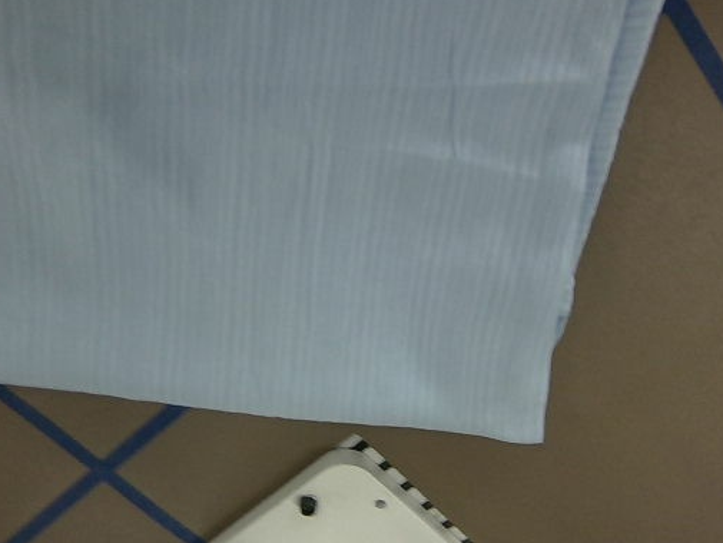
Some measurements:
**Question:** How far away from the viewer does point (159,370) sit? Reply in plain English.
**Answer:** 14.3 inches, roughly.

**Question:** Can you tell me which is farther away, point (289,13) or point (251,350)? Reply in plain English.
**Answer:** Point (251,350) is the farther one.

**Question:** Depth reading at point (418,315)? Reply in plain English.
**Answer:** 13.9 inches.

